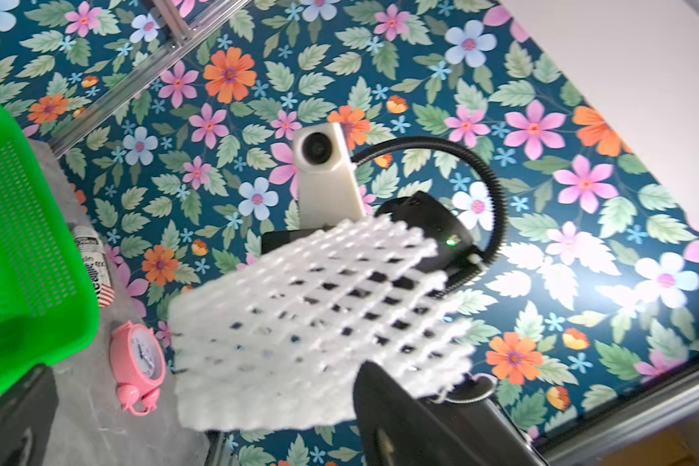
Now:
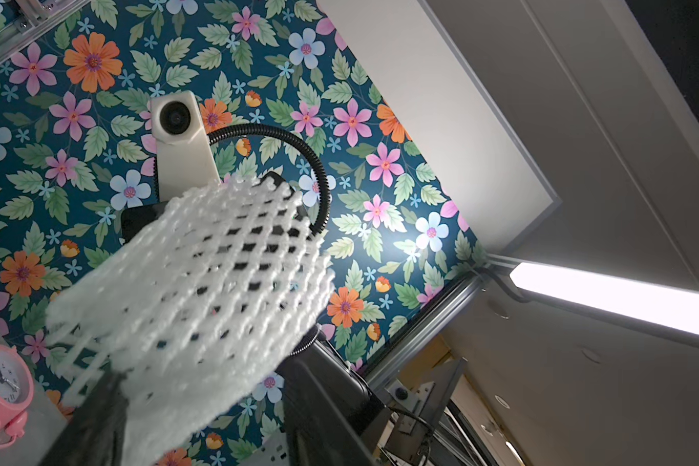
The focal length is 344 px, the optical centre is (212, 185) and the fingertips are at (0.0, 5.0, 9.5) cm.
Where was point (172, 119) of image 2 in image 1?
[314, 149]
